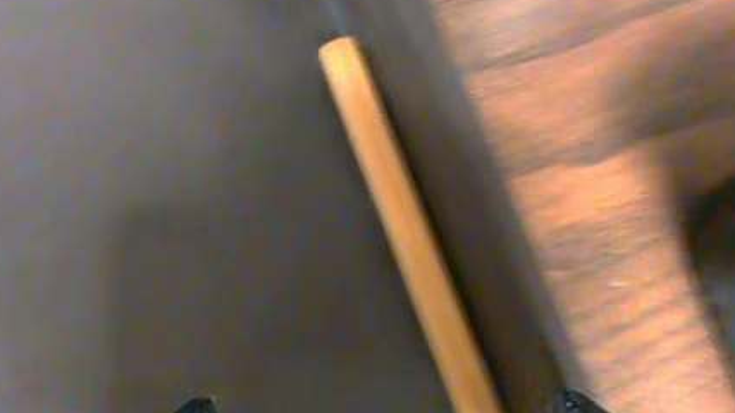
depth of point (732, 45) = 13cm
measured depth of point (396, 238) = 11cm
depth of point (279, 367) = 11cm
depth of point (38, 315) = 11cm
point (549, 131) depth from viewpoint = 12cm
